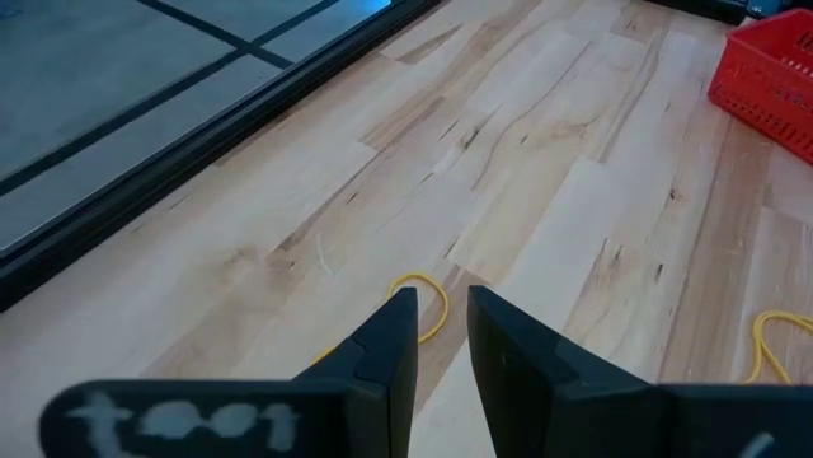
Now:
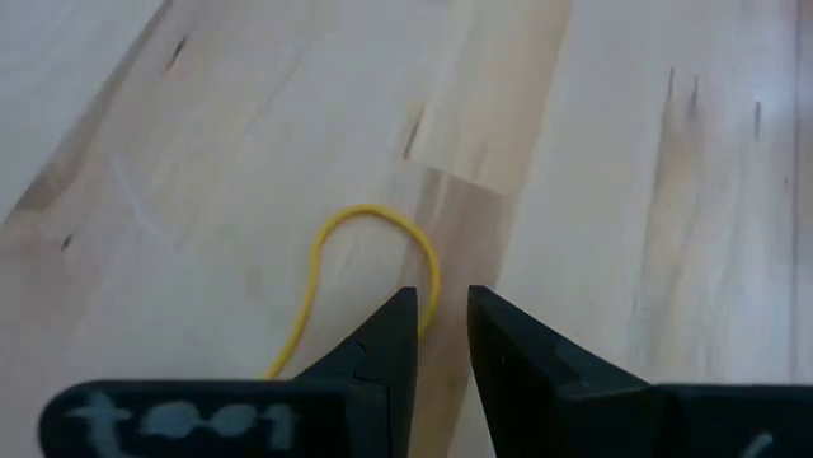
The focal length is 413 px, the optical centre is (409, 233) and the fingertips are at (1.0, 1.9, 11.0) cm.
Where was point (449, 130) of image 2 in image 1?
[469, 249]
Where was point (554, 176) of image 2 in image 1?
[520, 280]
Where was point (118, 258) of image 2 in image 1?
[309, 275]
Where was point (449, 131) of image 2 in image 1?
[469, 249]
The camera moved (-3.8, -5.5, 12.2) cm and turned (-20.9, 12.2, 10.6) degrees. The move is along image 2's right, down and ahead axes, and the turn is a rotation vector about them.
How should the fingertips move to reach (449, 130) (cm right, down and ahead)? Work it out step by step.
In image 1: (469, 249)
Lens distortion: small
Without the rotation = (469, 249) rotated by (20.9, -12.2, -10.6) degrees = (368, 90)
Parallax in x = 368 − 449 = -81 px
Pixels from centre = 368 − 409 = -41 px
Depth = (focal length × move right − pixels from centre × move ahead) / parallax = (413 × (-3.8) − (-41) × 12.2) / (-81) = (-1569.4 − (-500.2)) / (-81) = -1069.2 / (-81) = 13.2 cm
Right of the camera = (x − centre x) × depth / focal length = (449 − 409) × 13.2 / 413 = 1.3 cm
Down from the camera = (y − centre y) × depth / focal length = (130 − 233) × 13.2 / 413 = -3.3 cm
From the fingertips = (right, down, depth) − fingertips = (1.3, -3.3, 13.2) − (1.0, 1.9, 11.0) = (0.3, -5.2, 2.2) cm
Between the fingers? no
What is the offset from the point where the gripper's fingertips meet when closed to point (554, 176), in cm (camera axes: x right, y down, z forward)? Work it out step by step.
In image 1: (520, 280)
Lens distortion: small
Without the rotation = (520, 280) rotated by (20.9, -12.2, -10.6) degrees = (424, 115)
Parallax in x = 424 − 554 = -130 px
Pixels from centre = 424 − 409 = 15 px
Depth = (focal length × move right − pixels from centre × move ahead) / parallax = (413 × (-3.8) − 15 × 12.2) / (-130) = (-1569.4 − 183) / (-130) = -1752.4 / (-130) = 13.5 cm
Right of the camera = (x − centre x) × depth / focal length = (554 − 409) × 13.5 / 413 = 4.7 cm
Down from the camera = (y − centre y) × depth / focal length = (176 − 233) × 13.5 / 413 = -1.9 cm
From the fingertips = (right, down, depth) − fingertips = (4.7, -1.9, 13.5) − (1.0, 1.9, 11.0) = (3.7, -3.8, 2.5) cm
Between the fingers? no
